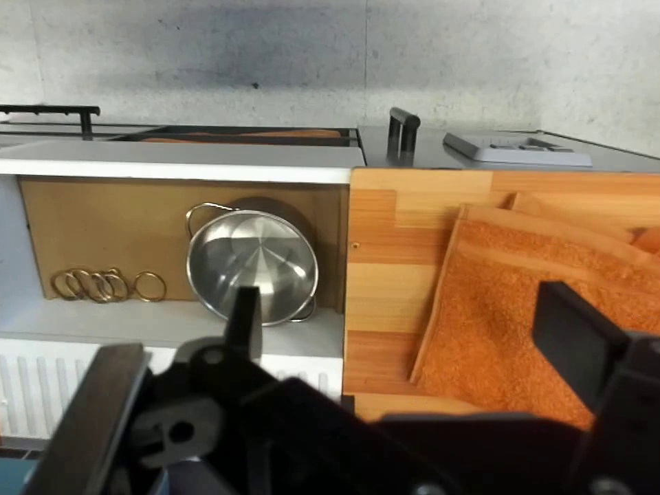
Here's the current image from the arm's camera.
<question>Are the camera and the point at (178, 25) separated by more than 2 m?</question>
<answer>No</answer>
